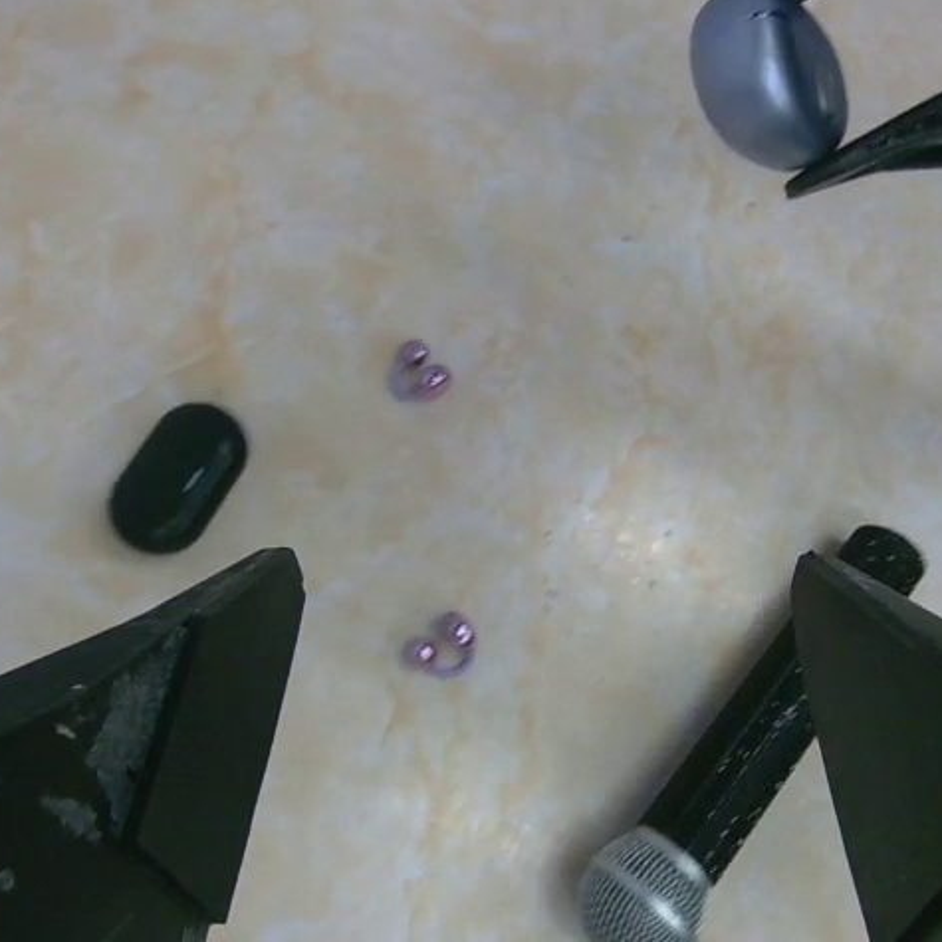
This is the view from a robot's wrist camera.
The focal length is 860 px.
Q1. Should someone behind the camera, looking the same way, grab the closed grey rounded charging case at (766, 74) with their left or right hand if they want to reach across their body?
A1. Left

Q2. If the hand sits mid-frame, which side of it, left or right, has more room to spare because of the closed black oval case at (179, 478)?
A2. Right

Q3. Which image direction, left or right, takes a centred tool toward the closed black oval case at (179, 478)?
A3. Left

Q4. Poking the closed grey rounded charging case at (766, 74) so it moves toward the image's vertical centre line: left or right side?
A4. Right

